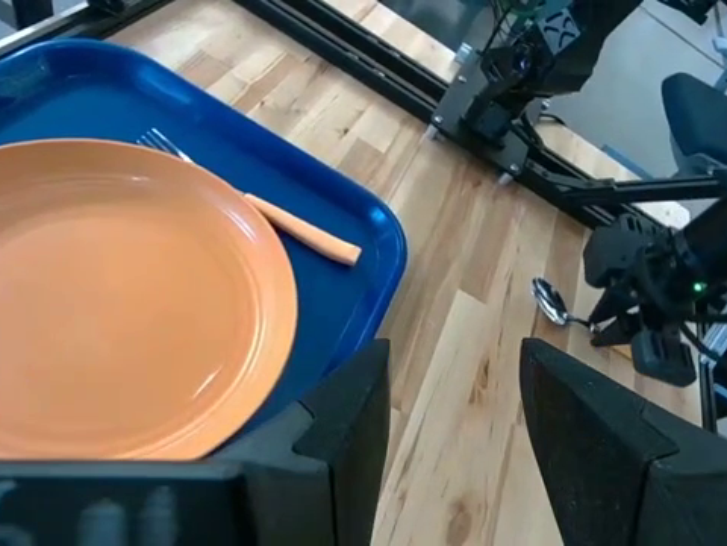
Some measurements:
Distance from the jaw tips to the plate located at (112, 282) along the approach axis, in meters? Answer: 0.226m in the pointing direction.
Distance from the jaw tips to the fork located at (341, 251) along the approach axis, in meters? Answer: 0.320m in the pointing direction.
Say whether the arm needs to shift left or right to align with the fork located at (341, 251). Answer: From what I can see, left.
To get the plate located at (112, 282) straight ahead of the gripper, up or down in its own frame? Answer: The gripper should go down.
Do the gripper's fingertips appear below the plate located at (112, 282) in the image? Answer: Yes.
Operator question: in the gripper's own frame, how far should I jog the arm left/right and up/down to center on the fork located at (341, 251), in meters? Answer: It's 0.078m left and 0.070m down.
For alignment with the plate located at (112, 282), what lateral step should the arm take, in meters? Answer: I'd say 0.227m left.
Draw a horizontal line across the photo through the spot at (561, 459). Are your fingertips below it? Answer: No.
